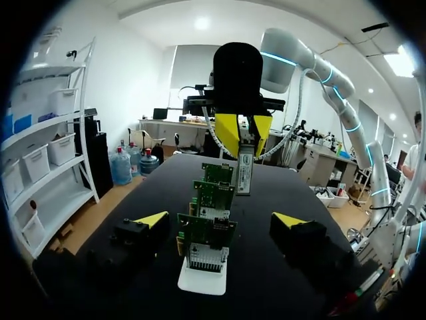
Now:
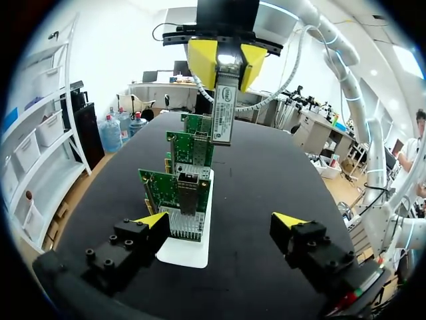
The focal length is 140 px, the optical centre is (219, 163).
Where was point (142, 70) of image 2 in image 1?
[152, 107]
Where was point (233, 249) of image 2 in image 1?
[248, 278]
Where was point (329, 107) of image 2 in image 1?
[332, 136]
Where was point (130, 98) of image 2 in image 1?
[141, 134]
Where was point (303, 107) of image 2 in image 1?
[307, 141]
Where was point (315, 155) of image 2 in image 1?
[321, 187]
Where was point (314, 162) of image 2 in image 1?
[321, 194]
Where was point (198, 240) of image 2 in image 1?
[218, 271]
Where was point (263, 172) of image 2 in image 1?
[272, 211]
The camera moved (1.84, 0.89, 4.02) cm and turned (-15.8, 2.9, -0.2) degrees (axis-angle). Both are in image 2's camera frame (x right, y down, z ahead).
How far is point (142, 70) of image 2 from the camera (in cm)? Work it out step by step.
Match in image 1: (152, 107)
Lens distortion: too large to triangulate
Depth ≈ 218.9 cm
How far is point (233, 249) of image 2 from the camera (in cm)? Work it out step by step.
Match in image 1: (248, 278)
Lens distortion: too large to triangulate
Depth ≈ 20.3 cm
